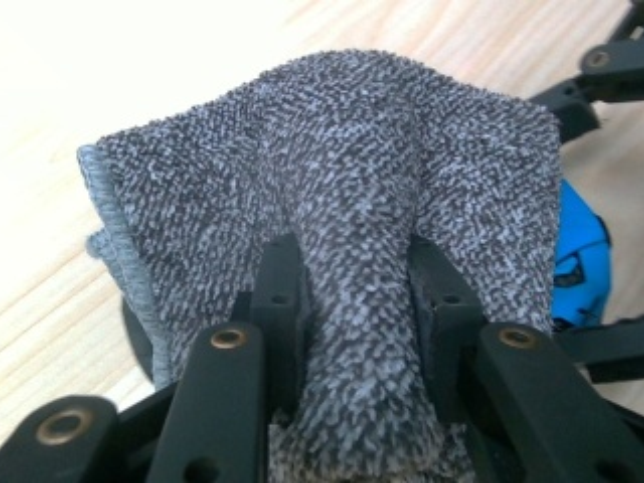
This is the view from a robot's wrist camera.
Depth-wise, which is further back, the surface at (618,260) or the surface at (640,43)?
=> surface at (618,260)
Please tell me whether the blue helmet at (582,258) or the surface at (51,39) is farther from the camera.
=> surface at (51,39)
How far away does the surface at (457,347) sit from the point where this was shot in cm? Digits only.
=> 7.2
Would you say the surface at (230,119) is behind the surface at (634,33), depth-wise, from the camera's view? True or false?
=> False
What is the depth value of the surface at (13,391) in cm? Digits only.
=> 15.2
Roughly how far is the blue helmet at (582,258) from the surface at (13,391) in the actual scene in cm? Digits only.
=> 19.8
